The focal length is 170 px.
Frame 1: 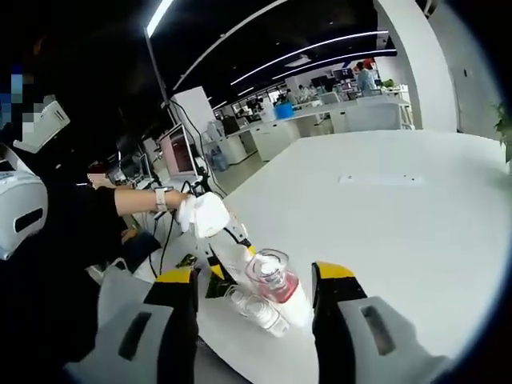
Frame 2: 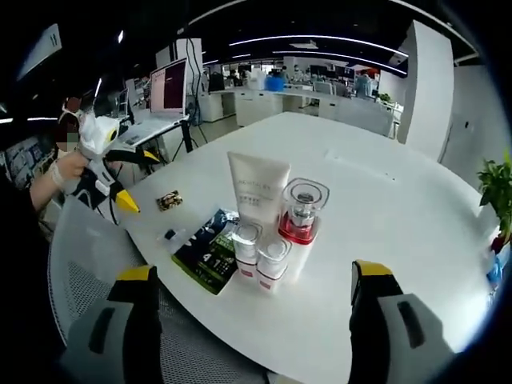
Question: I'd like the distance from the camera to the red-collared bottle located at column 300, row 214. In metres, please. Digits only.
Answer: 0.14

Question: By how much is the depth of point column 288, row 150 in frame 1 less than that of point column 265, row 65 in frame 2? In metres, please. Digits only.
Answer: 3.31

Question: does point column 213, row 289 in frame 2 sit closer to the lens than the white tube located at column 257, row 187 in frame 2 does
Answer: no

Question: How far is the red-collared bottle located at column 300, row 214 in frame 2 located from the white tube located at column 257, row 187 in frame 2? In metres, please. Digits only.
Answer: 0.05

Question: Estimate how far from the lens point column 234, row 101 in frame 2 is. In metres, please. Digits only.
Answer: 3.22

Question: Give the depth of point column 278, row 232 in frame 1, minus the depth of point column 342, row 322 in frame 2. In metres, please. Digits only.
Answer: 0.26

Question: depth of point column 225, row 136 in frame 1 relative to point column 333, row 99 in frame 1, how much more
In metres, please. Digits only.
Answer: 0.82

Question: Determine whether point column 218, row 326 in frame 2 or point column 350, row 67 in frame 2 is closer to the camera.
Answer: point column 218, row 326 in frame 2

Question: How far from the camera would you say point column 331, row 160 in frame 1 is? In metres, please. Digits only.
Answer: 0.65

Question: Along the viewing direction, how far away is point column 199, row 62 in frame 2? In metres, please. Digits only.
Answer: 3.26

